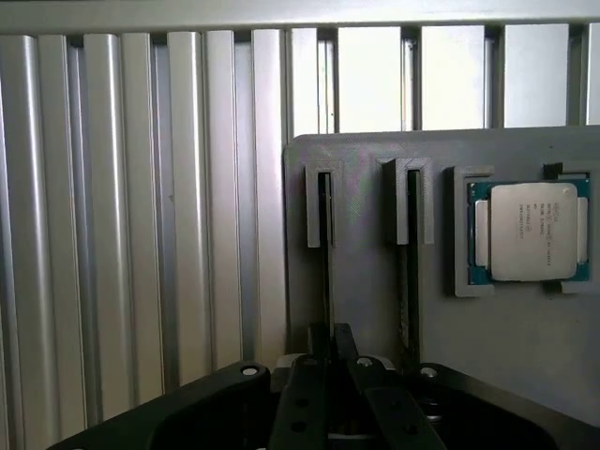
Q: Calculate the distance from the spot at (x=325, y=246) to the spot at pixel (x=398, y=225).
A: 1.2 inches
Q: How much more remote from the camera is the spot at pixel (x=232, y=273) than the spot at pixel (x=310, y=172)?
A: 1.0 inches
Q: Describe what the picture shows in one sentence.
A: A black robotic gripper is positioned over a grey fixture holding a computer processor, on a ribbed silver metal surface.
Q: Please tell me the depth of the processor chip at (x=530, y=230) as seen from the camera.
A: 6.1 inches
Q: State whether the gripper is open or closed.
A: The gripper is closed or very nearly closed.
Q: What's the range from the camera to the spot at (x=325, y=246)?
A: 6.2 inches
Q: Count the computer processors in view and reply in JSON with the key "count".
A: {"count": 1}
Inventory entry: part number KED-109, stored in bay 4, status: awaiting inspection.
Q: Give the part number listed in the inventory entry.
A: The part number listed is KED-109.
